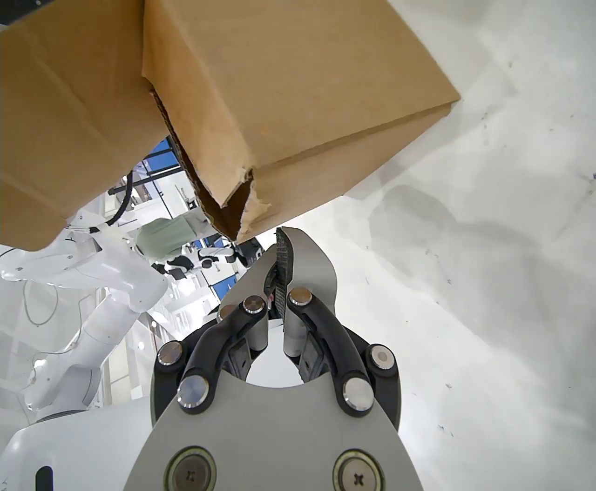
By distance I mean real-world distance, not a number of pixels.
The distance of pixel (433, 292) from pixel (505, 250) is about 47 mm.
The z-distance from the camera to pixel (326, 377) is 64 mm.
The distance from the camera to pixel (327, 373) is 65 mm.
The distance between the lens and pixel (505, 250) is 78 mm.
